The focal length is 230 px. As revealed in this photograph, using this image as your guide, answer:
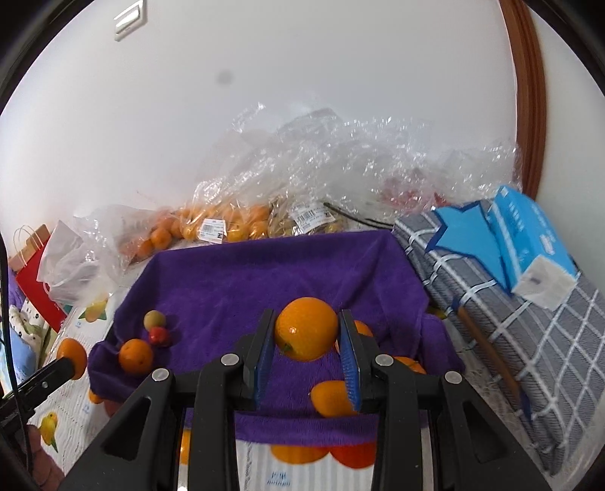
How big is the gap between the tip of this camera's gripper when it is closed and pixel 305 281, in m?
0.13

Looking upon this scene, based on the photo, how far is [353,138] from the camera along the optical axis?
33.6 centimetres

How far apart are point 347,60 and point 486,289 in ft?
1.25

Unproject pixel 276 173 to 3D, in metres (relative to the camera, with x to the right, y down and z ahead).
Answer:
(-0.049, -0.134, 0.358)

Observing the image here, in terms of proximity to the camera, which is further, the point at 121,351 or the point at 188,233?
the point at 188,233

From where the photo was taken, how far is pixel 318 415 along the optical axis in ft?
0.47

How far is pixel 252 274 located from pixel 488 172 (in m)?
0.46

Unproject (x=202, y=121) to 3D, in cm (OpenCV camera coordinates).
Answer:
(-18.8, -24.4, 33.7)

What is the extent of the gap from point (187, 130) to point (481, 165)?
1.853ft

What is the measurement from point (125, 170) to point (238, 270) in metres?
0.40

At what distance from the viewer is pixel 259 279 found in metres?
0.27

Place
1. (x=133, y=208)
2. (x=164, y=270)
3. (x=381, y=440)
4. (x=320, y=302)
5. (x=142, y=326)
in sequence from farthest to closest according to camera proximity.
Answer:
(x=133, y=208), (x=164, y=270), (x=142, y=326), (x=320, y=302), (x=381, y=440)

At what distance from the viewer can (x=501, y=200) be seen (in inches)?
8.81

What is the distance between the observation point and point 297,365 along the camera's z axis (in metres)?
0.18

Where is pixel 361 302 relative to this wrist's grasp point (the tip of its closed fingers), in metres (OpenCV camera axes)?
(0.052, 0.009, 0.092)

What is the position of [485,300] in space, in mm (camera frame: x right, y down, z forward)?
(149, 37, 150)

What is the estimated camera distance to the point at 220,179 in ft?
1.24

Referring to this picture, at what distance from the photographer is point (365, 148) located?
34.1 centimetres

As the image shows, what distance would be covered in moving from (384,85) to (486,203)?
0.25 metres

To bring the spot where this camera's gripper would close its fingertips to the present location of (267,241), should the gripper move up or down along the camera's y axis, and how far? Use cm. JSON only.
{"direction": "up", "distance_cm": 5.5}

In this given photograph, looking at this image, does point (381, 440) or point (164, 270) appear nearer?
point (381, 440)

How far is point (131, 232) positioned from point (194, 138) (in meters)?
0.20

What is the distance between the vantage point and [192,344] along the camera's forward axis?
20.7 cm

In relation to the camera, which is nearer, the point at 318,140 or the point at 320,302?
the point at 320,302

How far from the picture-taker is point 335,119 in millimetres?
335

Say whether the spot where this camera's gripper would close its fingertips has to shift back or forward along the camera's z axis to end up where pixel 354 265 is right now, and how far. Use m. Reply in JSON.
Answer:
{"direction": "forward", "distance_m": 0.123}

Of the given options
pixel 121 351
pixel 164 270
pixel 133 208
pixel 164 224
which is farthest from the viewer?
pixel 164 224
